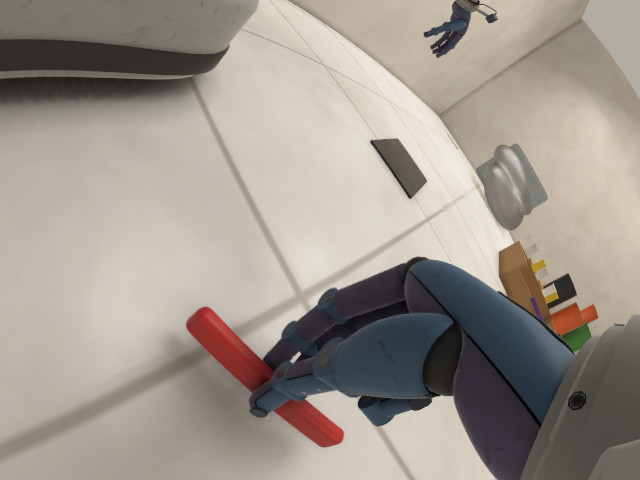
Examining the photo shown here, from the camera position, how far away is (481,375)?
0.202ft

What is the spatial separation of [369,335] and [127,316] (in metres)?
0.15

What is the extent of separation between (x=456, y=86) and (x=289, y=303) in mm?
3443

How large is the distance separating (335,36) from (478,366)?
150.2 cm

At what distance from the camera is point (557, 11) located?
176.4cm

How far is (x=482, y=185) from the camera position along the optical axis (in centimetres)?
322.0

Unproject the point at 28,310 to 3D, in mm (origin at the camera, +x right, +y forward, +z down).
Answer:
(-162, 108, 39)

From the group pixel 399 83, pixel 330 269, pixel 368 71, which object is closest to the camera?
pixel 330 269

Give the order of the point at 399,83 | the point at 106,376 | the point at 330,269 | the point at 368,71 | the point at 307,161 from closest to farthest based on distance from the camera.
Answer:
the point at 106,376 → the point at 330,269 → the point at 307,161 → the point at 368,71 → the point at 399,83

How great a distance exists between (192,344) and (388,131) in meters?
0.82

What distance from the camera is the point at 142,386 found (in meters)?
0.14

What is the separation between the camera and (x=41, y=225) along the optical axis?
13.2 centimetres

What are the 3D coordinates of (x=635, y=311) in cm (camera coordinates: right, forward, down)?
(420.1, 235.2, 95.2)

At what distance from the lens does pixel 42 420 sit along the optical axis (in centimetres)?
8.8

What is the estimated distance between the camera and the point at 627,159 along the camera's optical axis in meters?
2.20

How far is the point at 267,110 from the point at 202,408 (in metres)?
0.37

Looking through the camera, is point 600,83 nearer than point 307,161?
No

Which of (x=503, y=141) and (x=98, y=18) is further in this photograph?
(x=503, y=141)

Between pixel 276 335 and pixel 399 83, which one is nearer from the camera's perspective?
pixel 276 335

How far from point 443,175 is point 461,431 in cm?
105.7

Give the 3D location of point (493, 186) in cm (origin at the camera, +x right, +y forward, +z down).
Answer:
(141.5, 215.9, -43.6)

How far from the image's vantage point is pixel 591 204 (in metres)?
2.61

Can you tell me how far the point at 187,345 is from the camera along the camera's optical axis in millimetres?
176
